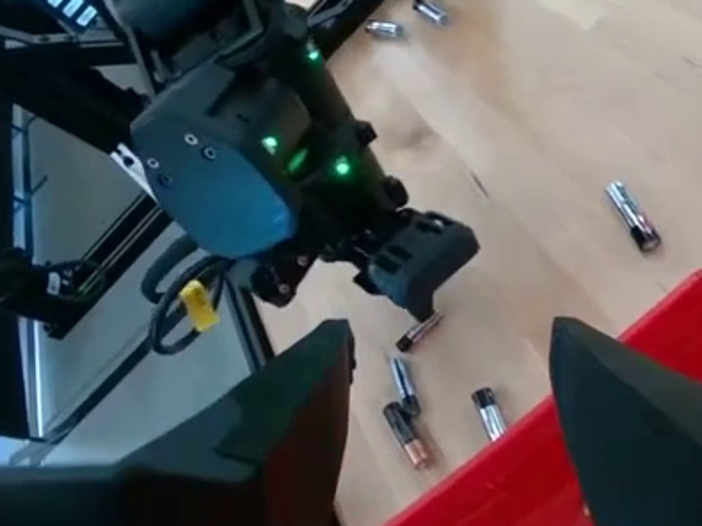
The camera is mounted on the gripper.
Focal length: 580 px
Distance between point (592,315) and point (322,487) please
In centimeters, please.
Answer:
32.0 cm.
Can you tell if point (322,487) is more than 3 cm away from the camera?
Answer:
Yes.
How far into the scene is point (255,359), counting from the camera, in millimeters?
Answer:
537 mm.
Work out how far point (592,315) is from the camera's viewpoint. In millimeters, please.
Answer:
356 mm.
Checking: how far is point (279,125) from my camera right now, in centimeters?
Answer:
25.6 cm.
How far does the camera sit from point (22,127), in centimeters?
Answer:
397.5 cm.
